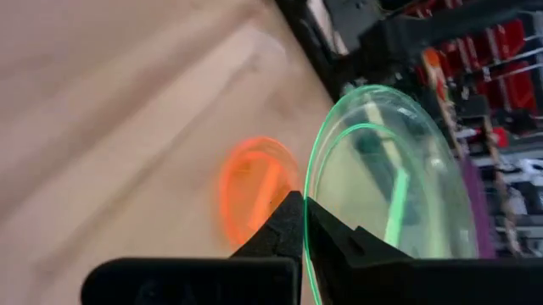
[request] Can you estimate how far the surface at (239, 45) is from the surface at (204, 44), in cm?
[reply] 6.1 centimeters
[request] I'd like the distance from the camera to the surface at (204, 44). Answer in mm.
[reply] 314 millimeters
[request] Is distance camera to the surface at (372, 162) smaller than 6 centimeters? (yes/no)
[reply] no
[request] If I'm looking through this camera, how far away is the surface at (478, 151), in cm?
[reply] 344.2 centimeters
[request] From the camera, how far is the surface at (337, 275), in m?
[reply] 0.065 meters
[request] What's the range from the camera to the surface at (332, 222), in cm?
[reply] 7.7 centimeters
